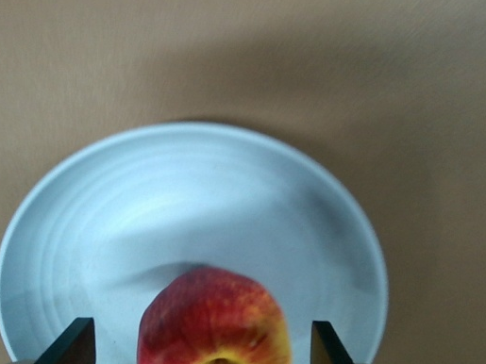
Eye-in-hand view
Sideways, where's the pale blue plate near (186, 200) compared to the fingertips? Tell me briefly. -> Maybe 1.1 cm to the left.
Would a 2 cm advance of the TCP along its approach vector fall short of the pale blue plate near (186, 200)? True or false? -> true
